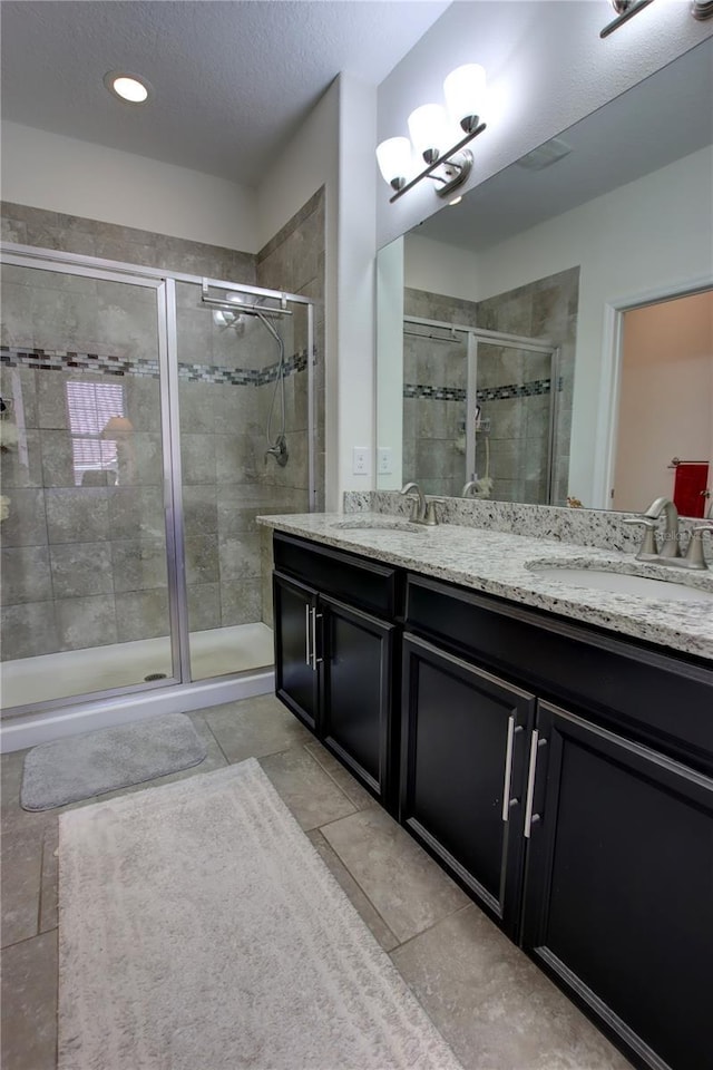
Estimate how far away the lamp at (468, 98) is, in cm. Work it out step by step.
Opposite edges: (465, 64), (465, 133)
Physical size ≈ 23.5 cm
Apparent size = 133 − 64 = 69 px
Focal length ≈ 500 px
Depth = focal length × physical size ÷ apparent size = 500 × 23.5 ÷ 69 = 170.3 cm
